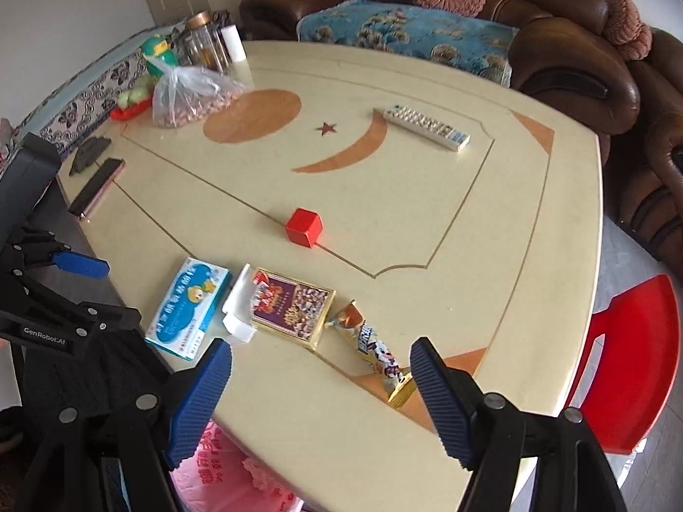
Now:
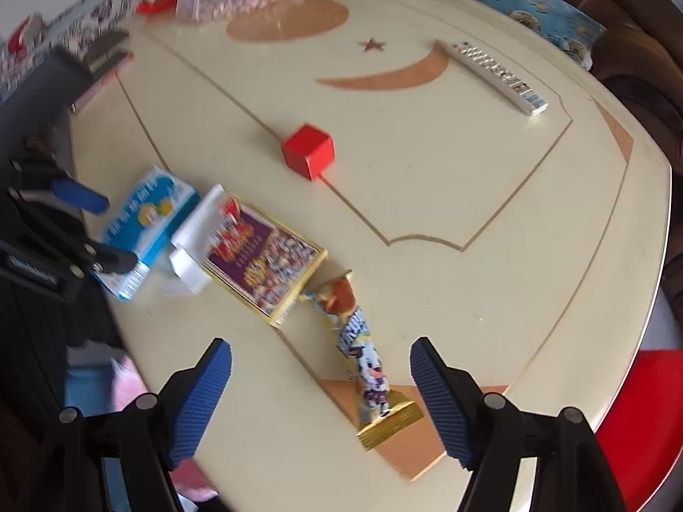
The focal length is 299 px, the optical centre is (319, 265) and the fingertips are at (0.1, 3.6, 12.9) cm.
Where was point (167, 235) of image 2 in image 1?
[214, 305]
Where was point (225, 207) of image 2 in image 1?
[257, 278]
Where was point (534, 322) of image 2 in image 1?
[492, 302]
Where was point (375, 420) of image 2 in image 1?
[397, 386]
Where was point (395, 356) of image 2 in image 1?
[397, 346]
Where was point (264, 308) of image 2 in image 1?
[304, 336]
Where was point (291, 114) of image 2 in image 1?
[282, 201]
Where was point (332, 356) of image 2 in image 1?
[356, 358]
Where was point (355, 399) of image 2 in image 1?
[379, 380]
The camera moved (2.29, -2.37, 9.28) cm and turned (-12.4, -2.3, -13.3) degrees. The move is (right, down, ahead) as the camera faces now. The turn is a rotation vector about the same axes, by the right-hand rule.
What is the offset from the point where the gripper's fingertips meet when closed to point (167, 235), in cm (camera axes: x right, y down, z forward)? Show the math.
Same point in image 1: (214, 305)
Lens distortion: too large to triangulate
Estimated depth ≈ 21.9 cm
Right of the camera ≈ -12.3 cm
Down from the camera ≈ -2.5 cm
From the fingertips = (right, down, depth) - fingertips = (-12.3, -2.5, 21.9) - (0.1, 3.6, 12.9) = (-12.4, -6.1, 9.0) cm
Between the fingers? no
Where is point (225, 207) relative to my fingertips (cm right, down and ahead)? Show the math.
Same point in image 1: (257, 278)
Lens distortion: small
Corrected for the turn = (257, 278) rotated by (12.4, 2.3, 13.3) degrees = (275, 200)
Disparity in x = 275 - 225 = 50 px
Pixels from centre = 275 - 319 = -44 px
Depth = (focal length × move right - pixels from centre × move ahead) / disparity = (299 × 2.29 - (-44) × 9.28) / 50 = (684.71 - (-408.32)) / 50 = 1093.03 / 50 = 21.9 cm
Right of the camera ≈ -7.2 cm
Down from the camera ≈ -4.4 cm
From the fingertips = (right, down, depth) - fingertips = (-7.2, -4.4, 21.9) - (0.1, 3.6, 12.9) = (-7.3, -8.0, 9.0) cm
Between the fingers? no
